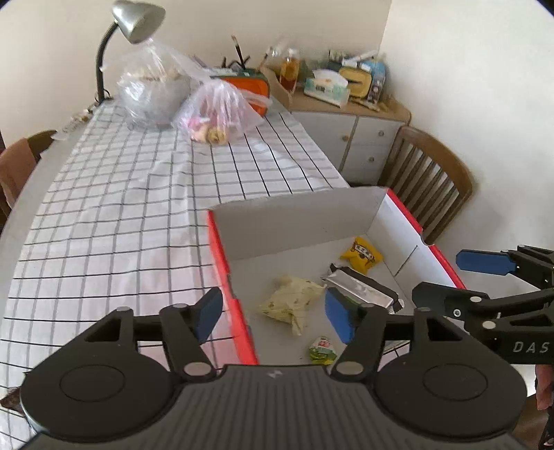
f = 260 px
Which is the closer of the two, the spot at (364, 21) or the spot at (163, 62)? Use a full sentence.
Comparing the spot at (364, 21) with the spot at (163, 62), the nearer to the camera is the spot at (163, 62).
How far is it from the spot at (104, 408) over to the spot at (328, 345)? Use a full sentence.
distance from the spot at (104, 408) to the spot at (328, 345) is roughly 0.292 m
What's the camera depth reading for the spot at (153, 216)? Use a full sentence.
From the viewpoint of this photo, the spot at (153, 216) is 0.416 m away.
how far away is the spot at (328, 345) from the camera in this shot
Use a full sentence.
The image puts the spot at (328, 345) at a depth of 0.292 m.
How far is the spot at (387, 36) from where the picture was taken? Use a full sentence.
From where the picture was taken, the spot at (387, 36) is about 0.924 m away.
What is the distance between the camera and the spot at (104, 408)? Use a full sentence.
The estimated depth of the spot at (104, 408) from the camera is 0.038 m.
